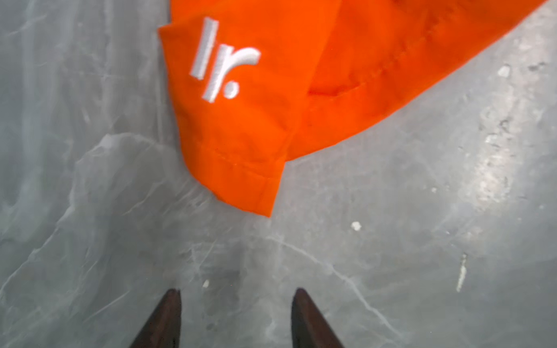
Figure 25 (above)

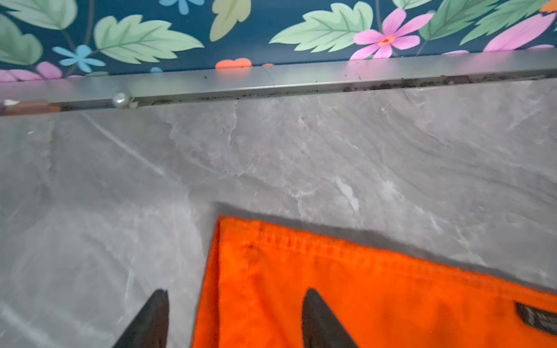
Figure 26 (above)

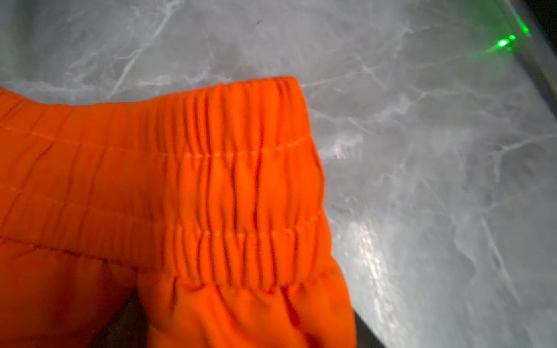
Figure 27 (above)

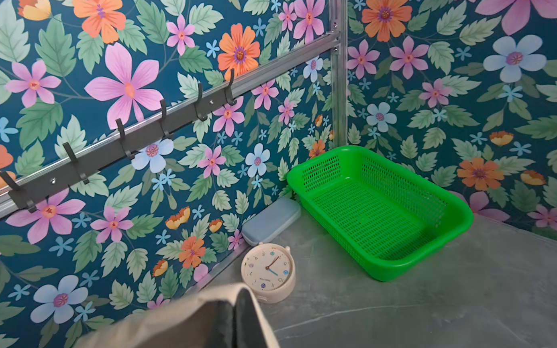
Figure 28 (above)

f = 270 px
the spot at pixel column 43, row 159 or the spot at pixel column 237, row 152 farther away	the spot at pixel column 237, row 152
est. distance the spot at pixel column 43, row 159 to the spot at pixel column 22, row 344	0.314 m
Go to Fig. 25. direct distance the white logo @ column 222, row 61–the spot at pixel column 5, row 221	0.257 m
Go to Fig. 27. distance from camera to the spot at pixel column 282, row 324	0.079 m
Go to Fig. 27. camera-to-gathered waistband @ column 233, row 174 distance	0.092 m
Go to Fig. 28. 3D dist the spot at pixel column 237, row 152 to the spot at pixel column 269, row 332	0.576 m
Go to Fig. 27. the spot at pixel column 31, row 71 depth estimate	0.110 m
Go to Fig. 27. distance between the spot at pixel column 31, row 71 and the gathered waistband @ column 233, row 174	0.115 m
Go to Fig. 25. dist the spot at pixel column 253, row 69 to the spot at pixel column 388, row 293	0.130 m
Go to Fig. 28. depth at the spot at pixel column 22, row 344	0.424 m
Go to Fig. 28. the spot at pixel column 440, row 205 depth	0.682 m
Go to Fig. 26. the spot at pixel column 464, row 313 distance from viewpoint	0.204 m
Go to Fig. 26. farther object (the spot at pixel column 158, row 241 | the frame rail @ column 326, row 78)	the frame rail @ column 326, row 78
